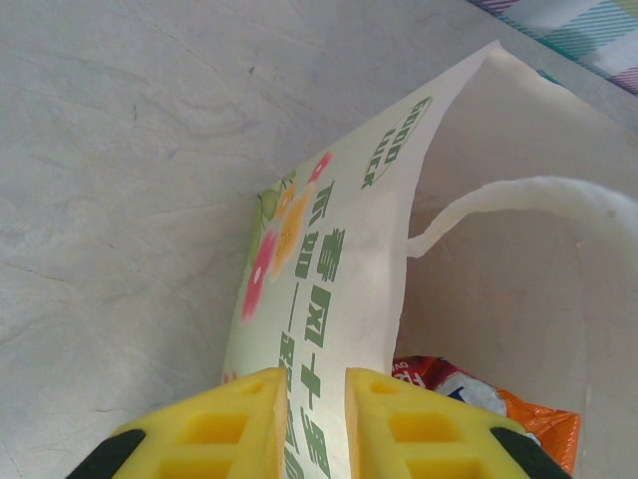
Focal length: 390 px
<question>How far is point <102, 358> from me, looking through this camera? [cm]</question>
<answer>Approx. 29.4 cm</answer>
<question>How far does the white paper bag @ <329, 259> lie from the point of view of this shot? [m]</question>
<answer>Approx. 0.146 m</answer>
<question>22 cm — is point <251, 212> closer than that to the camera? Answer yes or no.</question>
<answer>No</answer>
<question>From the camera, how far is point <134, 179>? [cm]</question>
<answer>Approx. 31.2 cm</answer>
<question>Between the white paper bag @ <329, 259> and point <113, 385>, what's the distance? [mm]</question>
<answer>Approx. 241 mm</answer>
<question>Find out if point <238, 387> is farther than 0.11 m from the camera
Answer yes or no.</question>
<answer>No</answer>
